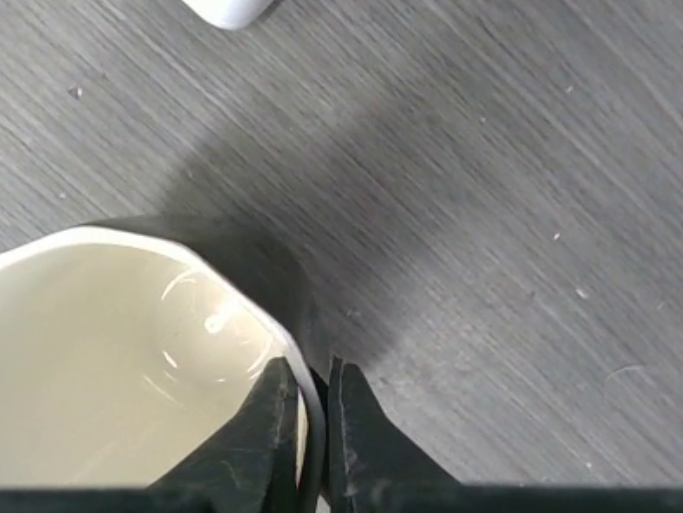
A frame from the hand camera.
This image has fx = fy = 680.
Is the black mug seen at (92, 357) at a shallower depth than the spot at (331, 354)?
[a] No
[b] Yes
b
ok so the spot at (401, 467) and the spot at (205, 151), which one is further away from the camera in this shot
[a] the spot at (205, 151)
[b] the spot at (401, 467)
a
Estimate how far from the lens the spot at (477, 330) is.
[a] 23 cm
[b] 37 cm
a
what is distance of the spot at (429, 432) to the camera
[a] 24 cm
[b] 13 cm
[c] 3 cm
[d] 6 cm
a
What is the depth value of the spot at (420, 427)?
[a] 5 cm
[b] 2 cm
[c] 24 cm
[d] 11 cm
c
